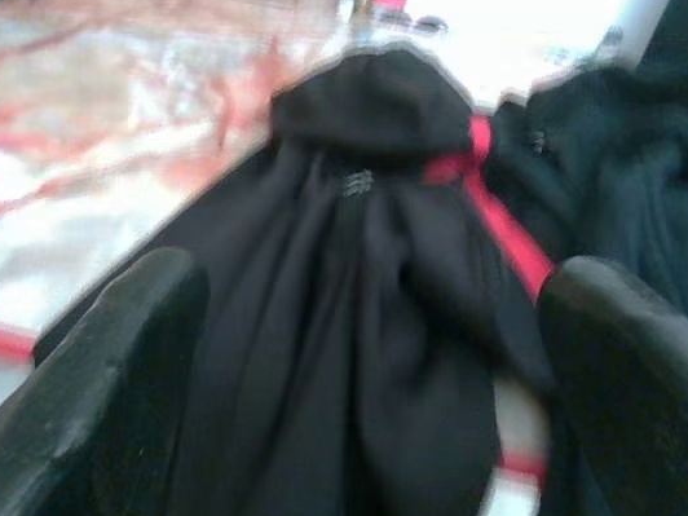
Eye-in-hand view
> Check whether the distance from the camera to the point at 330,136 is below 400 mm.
Yes.
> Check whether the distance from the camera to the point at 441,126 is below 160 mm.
No.
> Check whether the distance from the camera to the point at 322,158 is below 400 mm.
Yes.
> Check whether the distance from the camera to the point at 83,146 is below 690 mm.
Yes.
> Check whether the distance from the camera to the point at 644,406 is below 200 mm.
Yes.
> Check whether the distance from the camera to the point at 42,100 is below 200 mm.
No.
